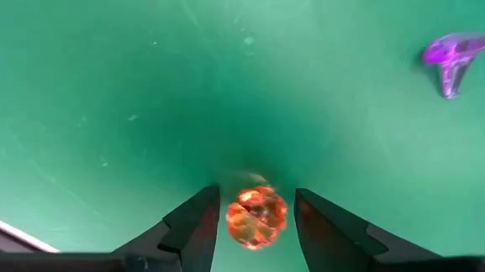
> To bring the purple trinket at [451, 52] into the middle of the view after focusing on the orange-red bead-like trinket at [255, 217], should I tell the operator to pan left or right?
right
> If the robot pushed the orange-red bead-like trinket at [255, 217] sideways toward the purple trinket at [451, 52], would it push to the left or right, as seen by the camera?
right
